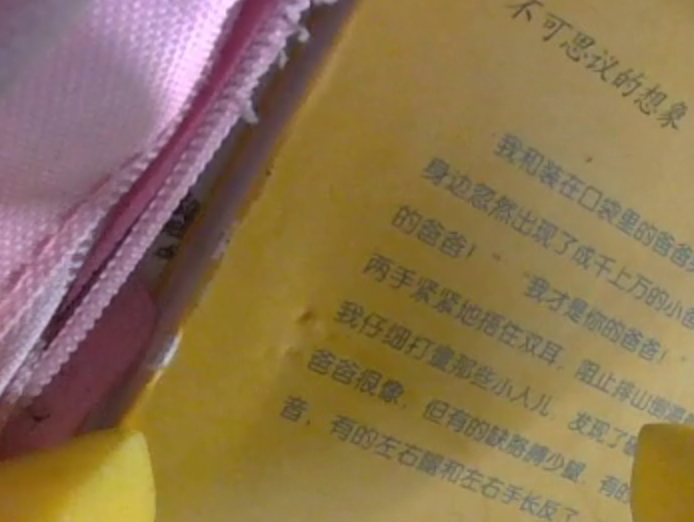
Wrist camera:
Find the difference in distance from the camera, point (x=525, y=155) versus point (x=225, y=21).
23 millimeters
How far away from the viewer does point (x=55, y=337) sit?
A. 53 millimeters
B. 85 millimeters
B
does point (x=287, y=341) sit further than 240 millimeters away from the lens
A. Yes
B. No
B
